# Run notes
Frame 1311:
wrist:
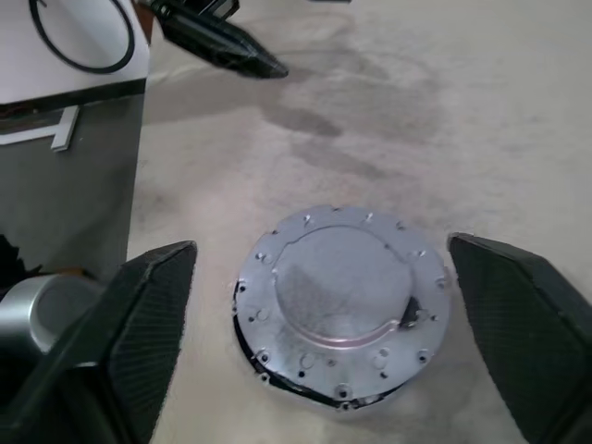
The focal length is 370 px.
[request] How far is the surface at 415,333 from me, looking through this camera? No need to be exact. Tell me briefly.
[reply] The depth is 136 mm.
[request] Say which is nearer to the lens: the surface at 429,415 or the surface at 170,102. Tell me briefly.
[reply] The surface at 429,415 is in front.
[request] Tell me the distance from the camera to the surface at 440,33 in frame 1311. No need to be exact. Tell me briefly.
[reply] It's about 344 mm away.
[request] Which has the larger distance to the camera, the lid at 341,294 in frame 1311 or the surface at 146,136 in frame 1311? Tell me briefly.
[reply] The surface at 146,136 in frame 1311 is further away.
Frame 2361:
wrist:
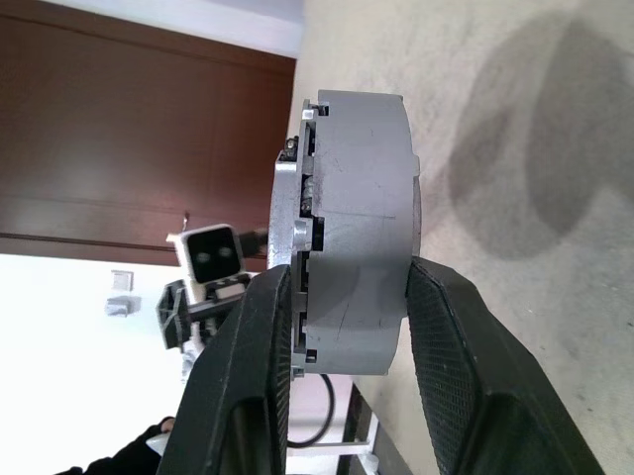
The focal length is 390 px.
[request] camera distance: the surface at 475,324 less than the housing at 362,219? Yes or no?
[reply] yes
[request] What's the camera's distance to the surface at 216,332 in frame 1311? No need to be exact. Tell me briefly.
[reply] Roughly 189 mm from the viewpoint.
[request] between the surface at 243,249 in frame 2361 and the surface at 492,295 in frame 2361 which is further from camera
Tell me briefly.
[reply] It's the surface at 243,249 in frame 2361.
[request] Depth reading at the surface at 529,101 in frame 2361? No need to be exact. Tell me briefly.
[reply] 168 mm or so.
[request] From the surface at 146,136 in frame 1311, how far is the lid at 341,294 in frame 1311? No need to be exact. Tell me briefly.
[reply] Roughly 213 mm in a straight line.
